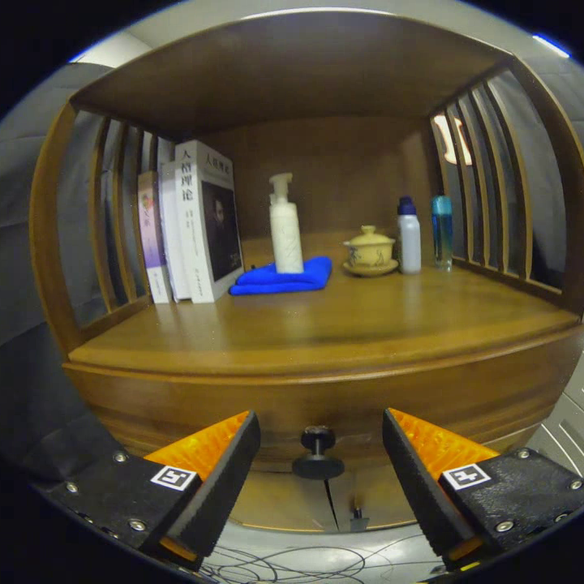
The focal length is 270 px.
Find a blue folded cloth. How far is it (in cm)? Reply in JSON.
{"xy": [282, 277], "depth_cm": 36.4}
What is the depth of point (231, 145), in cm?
42.2
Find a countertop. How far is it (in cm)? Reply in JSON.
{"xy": [320, 324], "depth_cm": 24.5}
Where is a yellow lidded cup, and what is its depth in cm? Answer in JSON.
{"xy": [370, 251], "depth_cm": 38.1}
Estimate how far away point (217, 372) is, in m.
0.178
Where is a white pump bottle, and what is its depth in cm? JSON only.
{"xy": [285, 228], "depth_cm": 38.1}
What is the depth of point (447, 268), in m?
0.419
